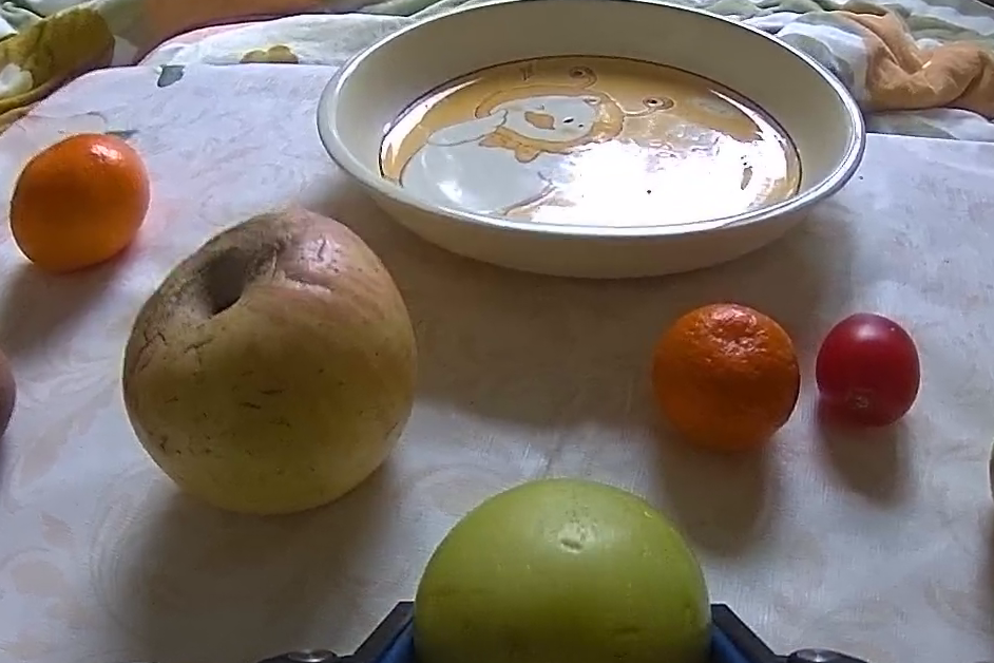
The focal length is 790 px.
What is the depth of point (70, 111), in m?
0.346
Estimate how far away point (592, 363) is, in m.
0.222
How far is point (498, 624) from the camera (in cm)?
11.0
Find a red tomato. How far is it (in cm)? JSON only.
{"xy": [867, 368], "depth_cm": 19.6}
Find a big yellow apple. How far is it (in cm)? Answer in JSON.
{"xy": [268, 365], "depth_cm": 14.8}
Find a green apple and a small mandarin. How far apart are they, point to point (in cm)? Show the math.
Green apple: pixel (564, 608), depth: about 10.9 cm
Small mandarin: pixel (725, 376), depth: about 18.4 cm
Difference in the image plane: about 5.5 cm
Depth difference = 18.4 - 10.9 = 7.5 cm
Total distance = sqrt(difference in the image plane^2 + depth difference^2) = sqrt(5.5^2 + 7.5^2) = 9.3 cm
